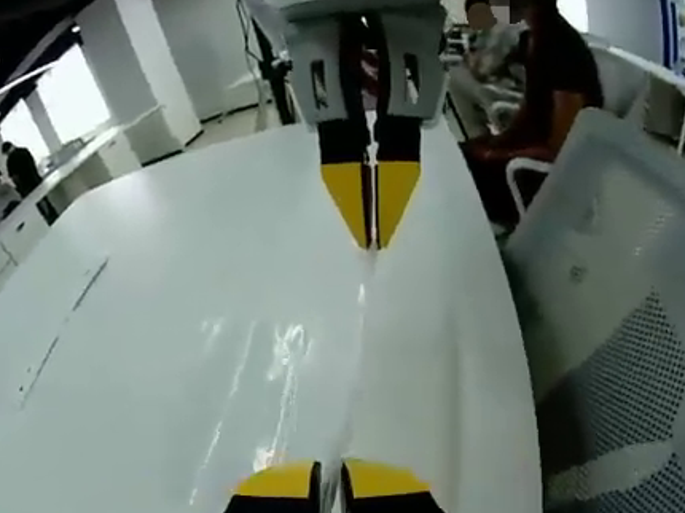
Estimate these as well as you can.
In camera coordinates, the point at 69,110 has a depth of 357 cm.
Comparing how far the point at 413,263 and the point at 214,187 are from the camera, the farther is the point at 214,187.
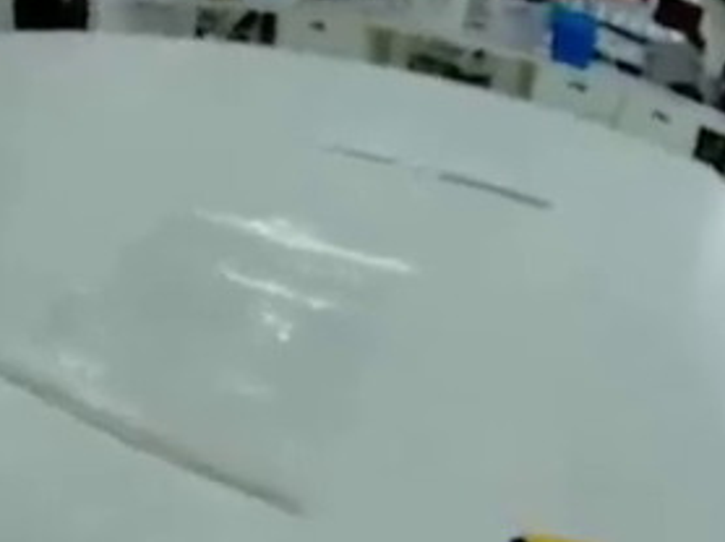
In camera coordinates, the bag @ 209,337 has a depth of 27 cm.
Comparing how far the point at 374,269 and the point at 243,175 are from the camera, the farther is the point at 243,175.
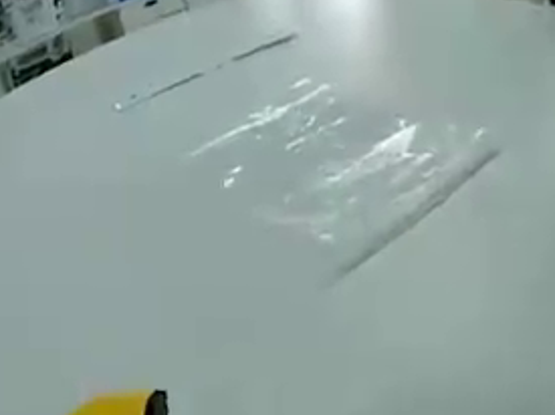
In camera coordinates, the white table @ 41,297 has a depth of 28 cm.
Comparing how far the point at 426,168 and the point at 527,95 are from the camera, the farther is the point at 527,95.
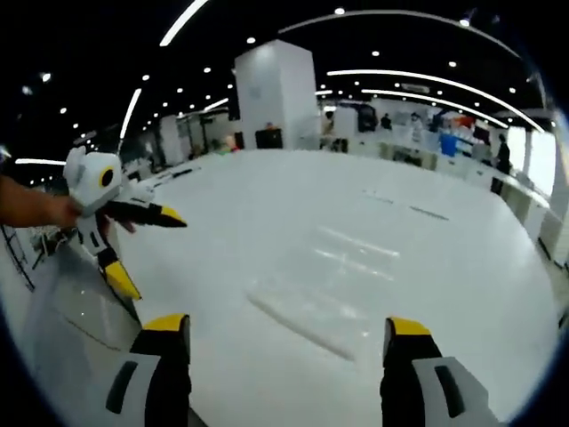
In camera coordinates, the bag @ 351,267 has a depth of 27 cm.
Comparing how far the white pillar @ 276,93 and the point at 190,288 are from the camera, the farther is the white pillar @ 276,93.
